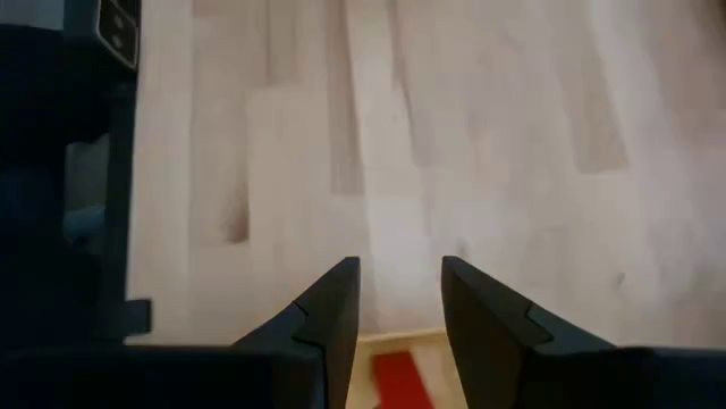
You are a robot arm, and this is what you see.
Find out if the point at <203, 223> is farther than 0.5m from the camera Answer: Nope.
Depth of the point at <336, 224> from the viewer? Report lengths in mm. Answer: 295mm.
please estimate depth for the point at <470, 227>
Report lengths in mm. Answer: 300mm.
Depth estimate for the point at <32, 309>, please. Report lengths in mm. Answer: 268mm.
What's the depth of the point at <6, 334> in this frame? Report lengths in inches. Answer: 10.4in.
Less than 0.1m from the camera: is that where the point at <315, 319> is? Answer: Yep.
